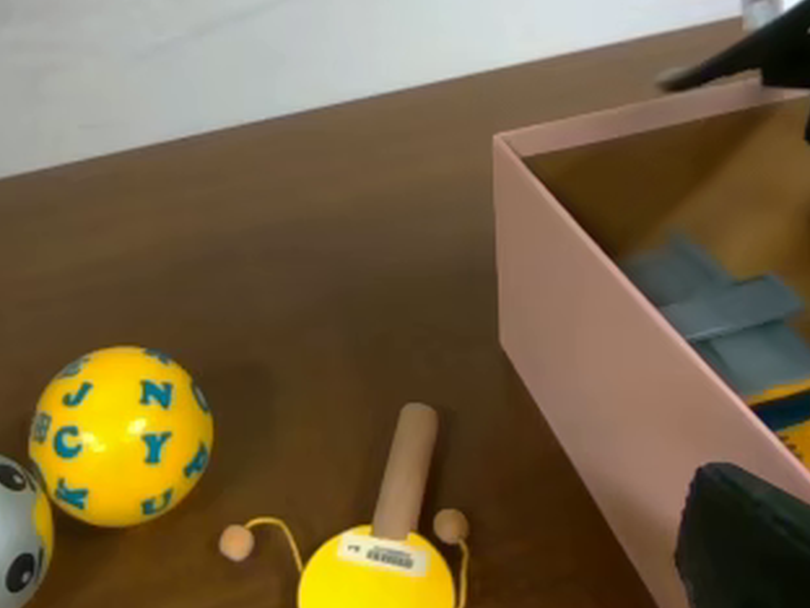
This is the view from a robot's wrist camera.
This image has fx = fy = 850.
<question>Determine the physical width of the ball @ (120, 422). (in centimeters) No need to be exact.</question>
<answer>about 6 cm</answer>
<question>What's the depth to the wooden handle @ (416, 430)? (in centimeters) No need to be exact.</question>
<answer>about 31 cm</answer>
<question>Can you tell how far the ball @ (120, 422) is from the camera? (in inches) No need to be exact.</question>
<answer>about 11 in</answer>
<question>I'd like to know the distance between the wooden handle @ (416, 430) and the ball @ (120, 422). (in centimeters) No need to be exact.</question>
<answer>about 11 cm</answer>
